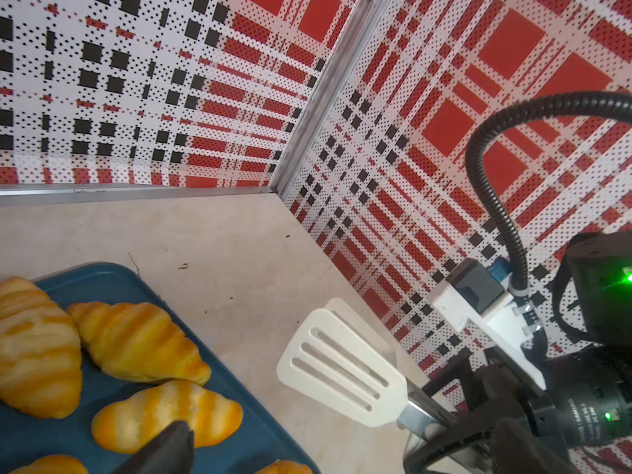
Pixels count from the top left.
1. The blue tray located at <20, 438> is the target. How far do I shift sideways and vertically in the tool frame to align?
left: 26.1 cm and down: 14.5 cm
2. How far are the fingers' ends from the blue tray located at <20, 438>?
31.7 cm
